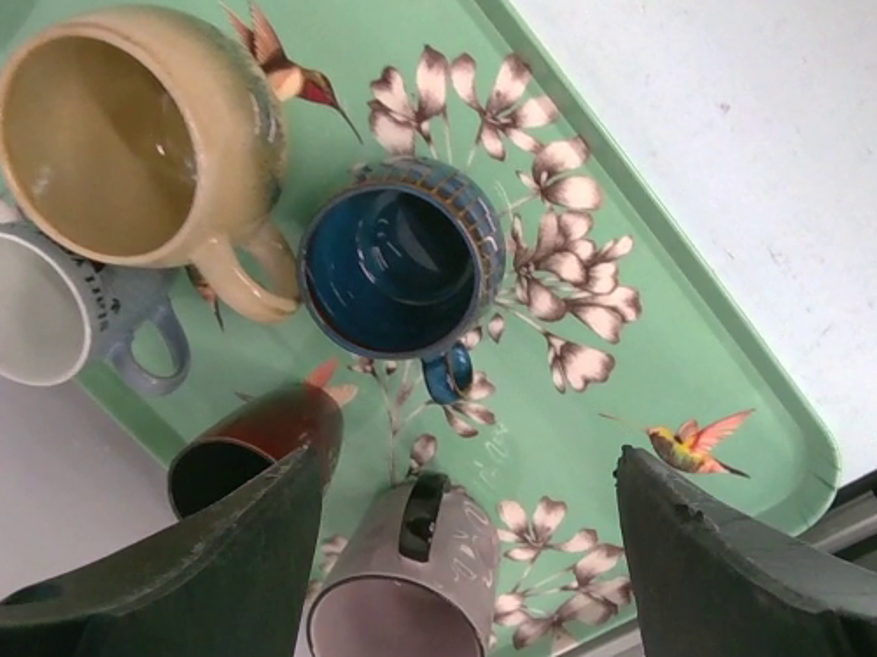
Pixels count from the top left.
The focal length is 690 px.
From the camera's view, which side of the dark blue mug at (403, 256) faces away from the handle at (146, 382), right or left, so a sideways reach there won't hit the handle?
right

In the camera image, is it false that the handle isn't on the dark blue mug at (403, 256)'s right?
no

